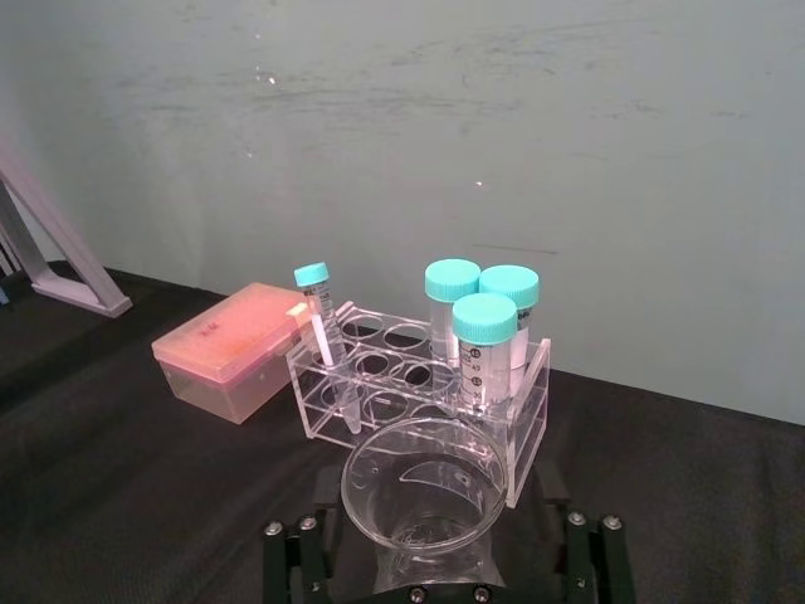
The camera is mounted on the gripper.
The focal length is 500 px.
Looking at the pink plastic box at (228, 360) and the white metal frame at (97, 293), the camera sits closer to the pink plastic box.
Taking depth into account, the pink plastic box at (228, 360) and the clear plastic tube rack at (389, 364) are 12.2 centimeters apart.
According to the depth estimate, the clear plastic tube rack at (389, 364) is 39.4 centimeters from the camera.
